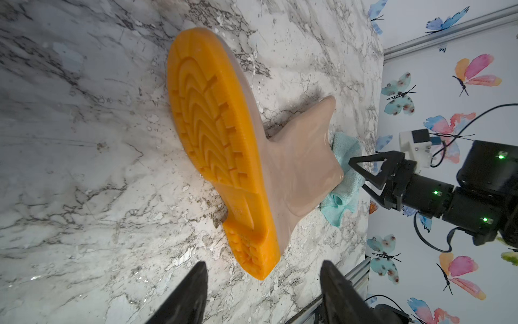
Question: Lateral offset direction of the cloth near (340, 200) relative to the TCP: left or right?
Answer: Right!

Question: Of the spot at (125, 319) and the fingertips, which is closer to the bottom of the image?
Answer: The spot at (125, 319) is closer to the bottom edge than the fingertips.

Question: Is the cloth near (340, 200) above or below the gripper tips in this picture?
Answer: In the picture, the cloth near (340, 200) is above the gripper tips.

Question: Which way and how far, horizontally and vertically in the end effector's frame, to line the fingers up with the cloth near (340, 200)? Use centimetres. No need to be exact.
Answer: It's 17 cm right and 16 cm down in the gripper's frame.

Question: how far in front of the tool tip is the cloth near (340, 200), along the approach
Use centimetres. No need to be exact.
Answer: It's 26 cm.

